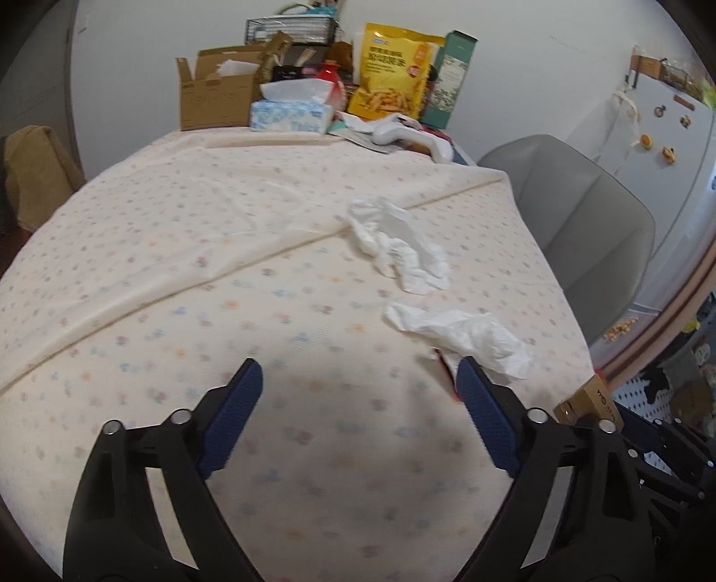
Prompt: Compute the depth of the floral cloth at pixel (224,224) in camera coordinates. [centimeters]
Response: Roughly 23.4 centimetres from the viewpoint.

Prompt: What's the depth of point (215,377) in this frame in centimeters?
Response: The depth is 14.2 centimetres.

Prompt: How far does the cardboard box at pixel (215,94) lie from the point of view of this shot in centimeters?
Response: 38.6 centimetres or so.

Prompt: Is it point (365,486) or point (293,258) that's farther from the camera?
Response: Point (293,258), I'd say.

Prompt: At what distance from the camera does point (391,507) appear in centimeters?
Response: Point (391,507) sits about 11.0 centimetres away.

